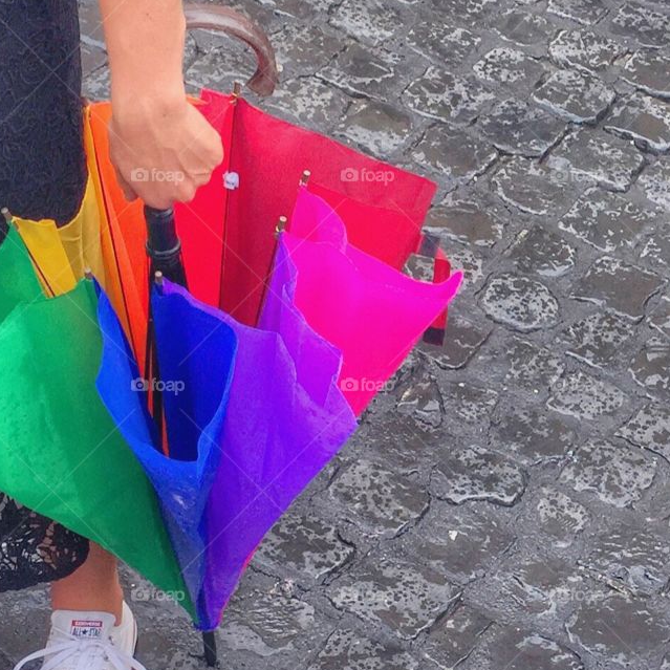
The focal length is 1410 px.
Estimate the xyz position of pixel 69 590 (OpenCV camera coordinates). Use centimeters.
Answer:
(-54, 52, 287)

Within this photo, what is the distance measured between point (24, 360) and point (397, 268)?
724mm

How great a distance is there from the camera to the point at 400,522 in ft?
10.9

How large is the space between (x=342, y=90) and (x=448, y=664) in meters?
2.06

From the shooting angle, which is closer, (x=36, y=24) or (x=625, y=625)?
(x=36, y=24)

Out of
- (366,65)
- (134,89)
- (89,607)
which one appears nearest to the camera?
(134,89)

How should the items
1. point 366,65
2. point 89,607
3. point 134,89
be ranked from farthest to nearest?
point 366,65
point 89,607
point 134,89

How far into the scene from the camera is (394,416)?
141 inches

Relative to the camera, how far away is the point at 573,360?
372 centimetres

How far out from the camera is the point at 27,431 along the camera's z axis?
88.0 inches

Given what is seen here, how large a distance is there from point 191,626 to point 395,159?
1.71 metres

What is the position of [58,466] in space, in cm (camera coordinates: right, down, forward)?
(-44, 21, 227)

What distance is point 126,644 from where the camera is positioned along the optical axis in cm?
296

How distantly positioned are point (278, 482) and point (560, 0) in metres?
3.09

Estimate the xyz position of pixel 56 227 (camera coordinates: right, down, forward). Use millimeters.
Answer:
(-461, -178, 2346)

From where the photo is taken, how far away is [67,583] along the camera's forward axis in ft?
9.36

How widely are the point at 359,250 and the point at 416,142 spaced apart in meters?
1.98

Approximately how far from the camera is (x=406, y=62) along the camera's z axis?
15.0 feet

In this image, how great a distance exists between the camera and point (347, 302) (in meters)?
2.32

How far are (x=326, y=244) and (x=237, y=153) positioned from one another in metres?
0.40

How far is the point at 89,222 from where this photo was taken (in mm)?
2473

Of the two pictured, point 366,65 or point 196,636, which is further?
point 366,65

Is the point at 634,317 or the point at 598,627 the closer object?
the point at 598,627
